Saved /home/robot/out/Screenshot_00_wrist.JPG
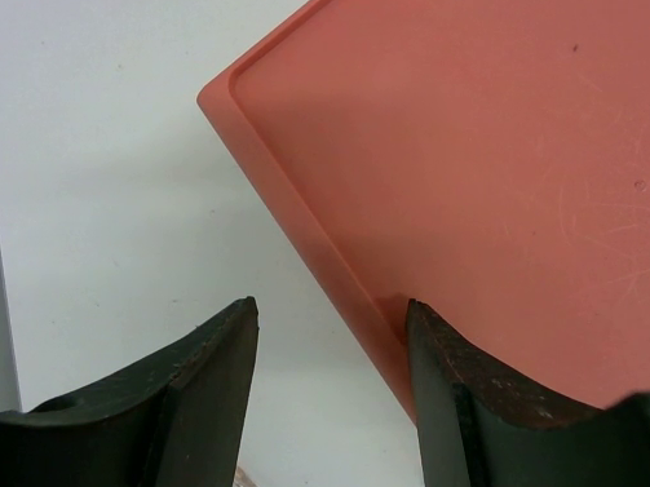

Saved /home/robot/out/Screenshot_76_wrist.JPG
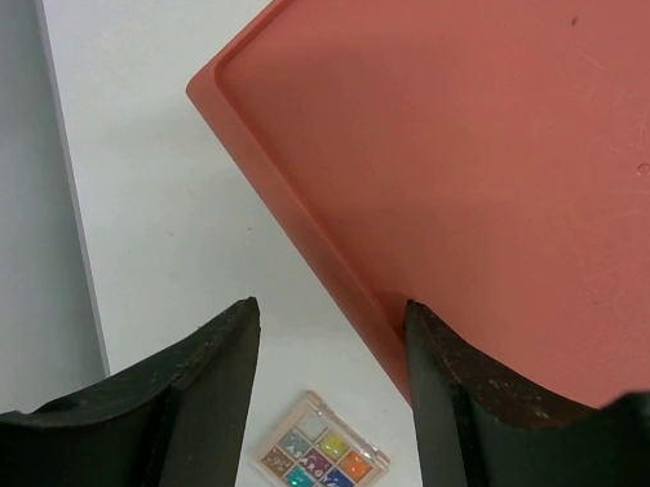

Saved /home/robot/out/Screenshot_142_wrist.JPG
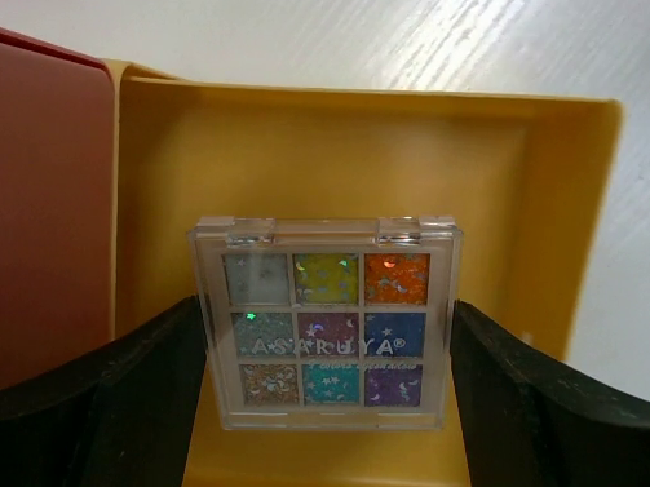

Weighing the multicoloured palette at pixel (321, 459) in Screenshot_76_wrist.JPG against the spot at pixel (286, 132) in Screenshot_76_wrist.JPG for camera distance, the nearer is the spot at pixel (286, 132) in Screenshot_76_wrist.JPG.
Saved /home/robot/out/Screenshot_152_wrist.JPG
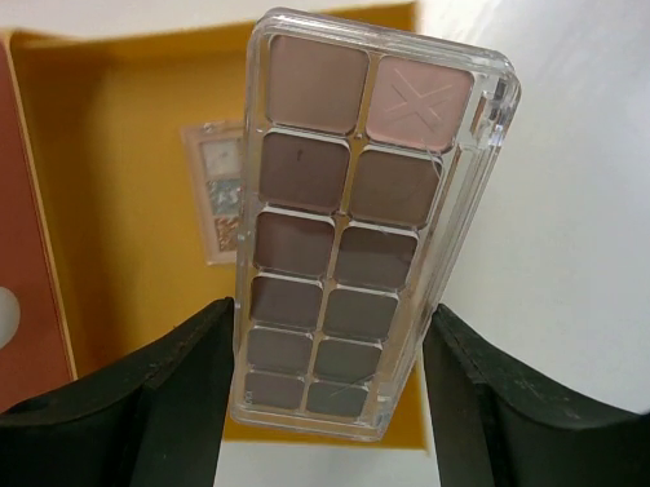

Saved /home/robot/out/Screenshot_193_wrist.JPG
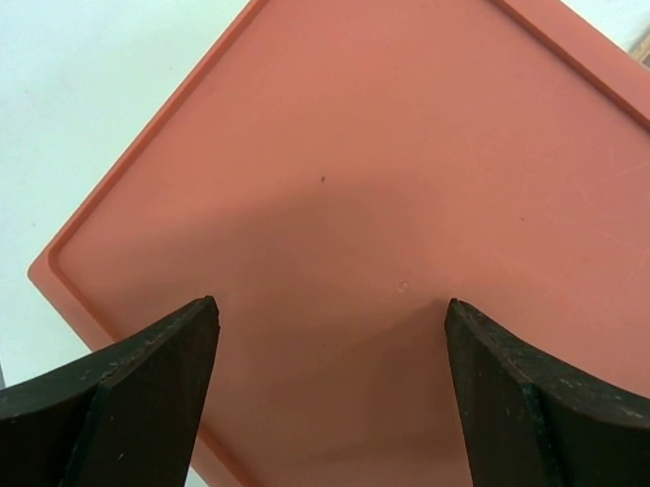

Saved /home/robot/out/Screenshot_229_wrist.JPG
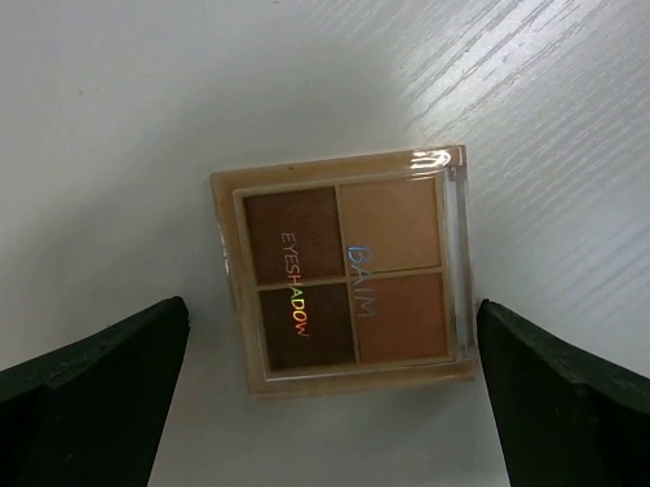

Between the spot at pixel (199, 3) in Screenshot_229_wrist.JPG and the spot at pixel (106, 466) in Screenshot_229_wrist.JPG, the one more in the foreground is the spot at pixel (106, 466) in Screenshot_229_wrist.JPG.
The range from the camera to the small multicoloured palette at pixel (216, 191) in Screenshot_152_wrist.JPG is 26.1 cm.
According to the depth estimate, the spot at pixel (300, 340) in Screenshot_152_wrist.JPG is 14.0 cm from the camera.
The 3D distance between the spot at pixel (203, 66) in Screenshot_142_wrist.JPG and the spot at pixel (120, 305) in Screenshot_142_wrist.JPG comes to 10.9 cm.
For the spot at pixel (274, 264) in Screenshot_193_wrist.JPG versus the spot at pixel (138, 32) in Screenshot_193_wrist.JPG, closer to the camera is the spot at pixel (274, 264) in Screenshot_193_wrist.JPG.
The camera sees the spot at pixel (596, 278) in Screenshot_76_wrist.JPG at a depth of 14.0 cm.
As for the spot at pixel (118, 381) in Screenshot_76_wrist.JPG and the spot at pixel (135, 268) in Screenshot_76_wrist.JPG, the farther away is the spot at pixel (135, 268) in Screenshot_76_wrist.JPG.
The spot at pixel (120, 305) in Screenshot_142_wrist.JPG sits 22.8 cm from the camera.
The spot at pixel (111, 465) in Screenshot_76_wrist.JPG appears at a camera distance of 6.1 cm.
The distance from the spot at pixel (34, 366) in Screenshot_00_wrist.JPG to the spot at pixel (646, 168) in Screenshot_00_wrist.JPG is 38.1 cm.
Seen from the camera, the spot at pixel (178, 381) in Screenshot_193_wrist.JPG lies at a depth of 12.1 cm.
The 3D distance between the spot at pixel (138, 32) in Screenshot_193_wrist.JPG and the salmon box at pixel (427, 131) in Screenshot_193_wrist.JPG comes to 26.3 cm.
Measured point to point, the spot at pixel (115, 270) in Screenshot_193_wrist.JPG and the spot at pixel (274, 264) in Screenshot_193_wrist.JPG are 5.8 cm apart.
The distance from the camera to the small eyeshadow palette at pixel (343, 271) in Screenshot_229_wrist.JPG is 13.5 cm.
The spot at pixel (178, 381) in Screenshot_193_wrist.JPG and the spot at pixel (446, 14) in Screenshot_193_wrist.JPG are 12.8 cm apart.
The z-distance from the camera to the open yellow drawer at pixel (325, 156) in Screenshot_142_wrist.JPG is 21.2 cm.
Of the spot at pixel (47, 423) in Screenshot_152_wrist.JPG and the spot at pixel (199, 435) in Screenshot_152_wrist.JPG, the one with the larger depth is the spot at pixel (199, 435) in Screenshot_152_wrist.JPG.
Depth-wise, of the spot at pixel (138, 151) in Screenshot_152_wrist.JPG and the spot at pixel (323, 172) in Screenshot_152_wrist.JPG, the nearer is the spot at pixel (323, 172) in Screenshot_152_wrist.JPG.
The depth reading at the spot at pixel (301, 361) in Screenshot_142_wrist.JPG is 15.5 cm.
